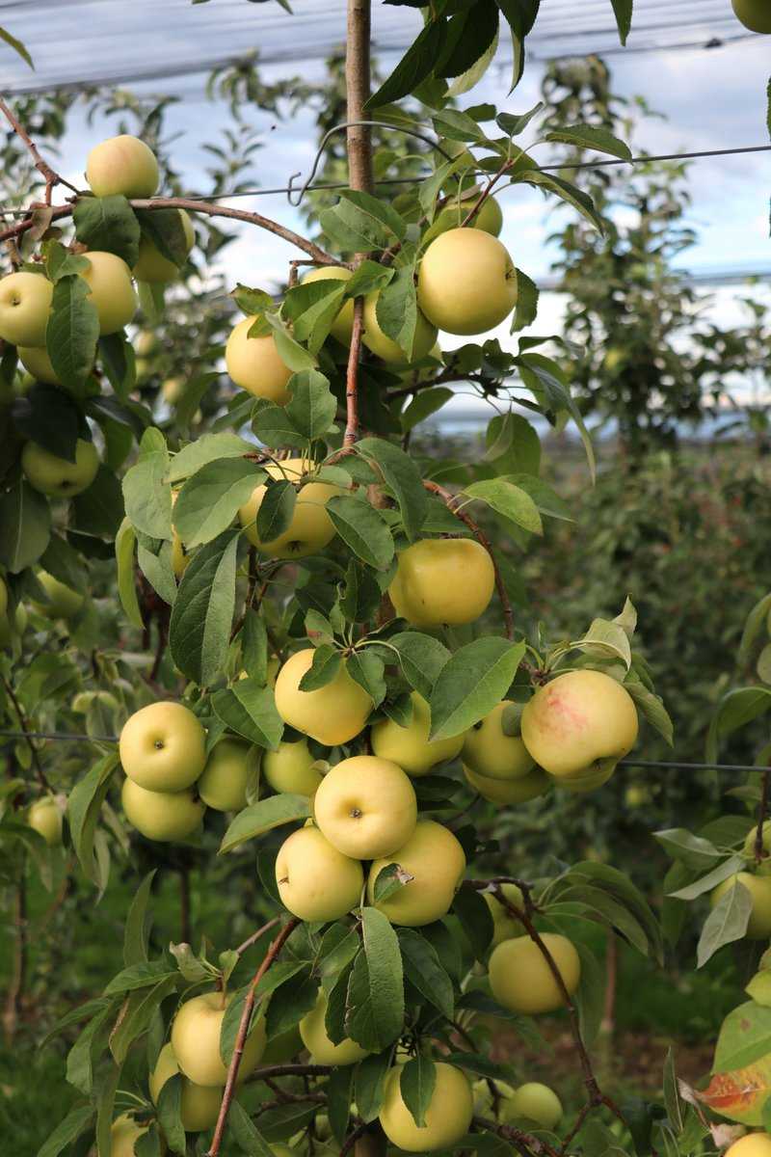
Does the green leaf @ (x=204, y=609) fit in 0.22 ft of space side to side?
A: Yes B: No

A

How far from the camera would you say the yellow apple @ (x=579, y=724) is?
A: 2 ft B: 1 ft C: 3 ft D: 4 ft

D

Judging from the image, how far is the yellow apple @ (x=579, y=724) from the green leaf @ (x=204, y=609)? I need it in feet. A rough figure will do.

1 ft

